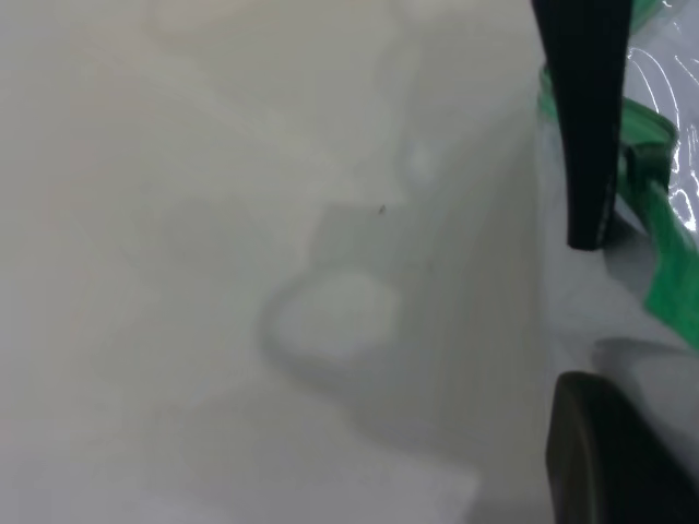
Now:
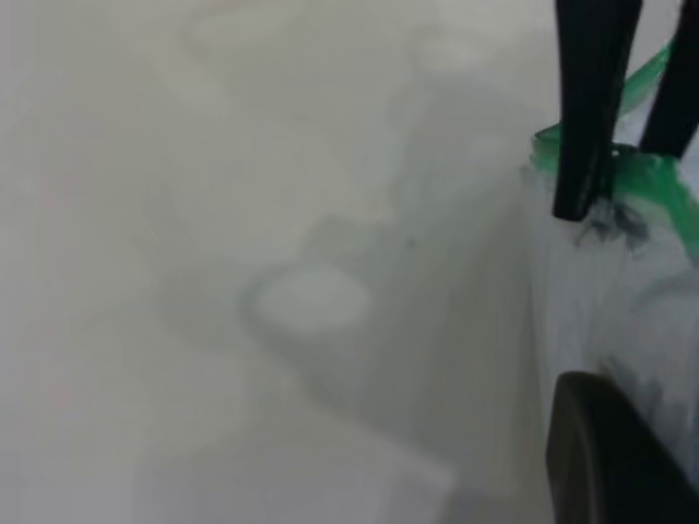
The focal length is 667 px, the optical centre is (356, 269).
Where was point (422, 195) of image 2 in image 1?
[381, 158]
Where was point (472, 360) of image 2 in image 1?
[454, 341]
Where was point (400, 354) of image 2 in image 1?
[375, 344]
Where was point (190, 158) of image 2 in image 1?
[121, 150]
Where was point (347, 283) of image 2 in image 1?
[310, 271]
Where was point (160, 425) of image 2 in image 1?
[124, 460]
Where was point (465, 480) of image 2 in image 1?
[460, 478]
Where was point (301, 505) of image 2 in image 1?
out of view
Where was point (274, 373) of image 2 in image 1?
[241, 385]
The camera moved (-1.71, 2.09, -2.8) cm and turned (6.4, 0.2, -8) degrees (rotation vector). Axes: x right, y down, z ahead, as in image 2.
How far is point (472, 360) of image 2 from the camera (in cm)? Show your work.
In image 1: (454, 341)
Lens distortion: small
Corrected for the turn = (454, 341) rotated by (-6.4, -0.2, 8) degrees = (437, 430)
Shift in y = 430 - 360 = 70 px
Pixels from centre = 430 - 269 = 161 px
Depth = (focal length * move down - pixels from centre * move ahead) / shift = (667 * 2.09 - 161 * (-2.8)) / 70 = (1394.03 - (-450.8)) / 70 = 1844.83 / 70 = 26.4 cm
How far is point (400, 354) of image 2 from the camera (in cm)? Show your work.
In image 1: (375, 344)
Lens distortion: small
Corrected for the turn = (375, 344) rotated by (-6.4, -0.2, 8) degrees = (357, 422)
Shift in y = 422 - 354 = 68 px
Pixels from centre = 422 - 269 = 153 px
Depth = (focal length * move down - pixels from centre * move ahead) / shift = (667 * 2.09 - 153 * (-2.8)) / 68 = (1394.03 - (-428.4)) / 68 = 1822.43 / 68 = 26.8 cm
